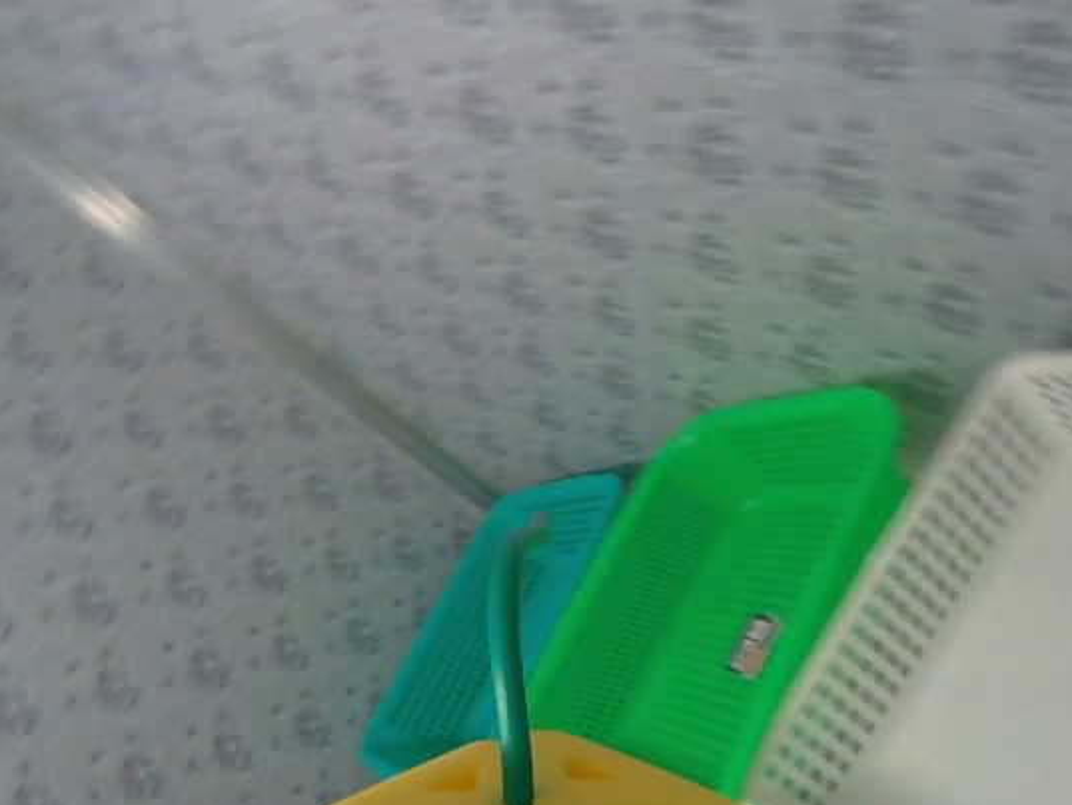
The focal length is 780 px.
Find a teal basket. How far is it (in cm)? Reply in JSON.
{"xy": [438, 704], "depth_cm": 89.2}
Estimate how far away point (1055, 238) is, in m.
0.48
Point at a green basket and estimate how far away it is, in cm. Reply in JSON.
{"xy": [739, 540], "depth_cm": 72.9}
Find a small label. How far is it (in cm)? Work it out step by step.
Pixel: (749, 658)
Edges: (740, 674), (768, 617)
Apparent size = sqrt((768 - 740)^2 + (674 - 617)^2) = 64 px
True size: about 5.3 cm
Distance = focal length * true size / apparent size = 780 * 5.3 / 64 = 64.6 cm
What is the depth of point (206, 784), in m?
0.78
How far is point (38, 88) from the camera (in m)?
0.75
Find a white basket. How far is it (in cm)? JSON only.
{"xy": [957, 740], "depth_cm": 46.2}
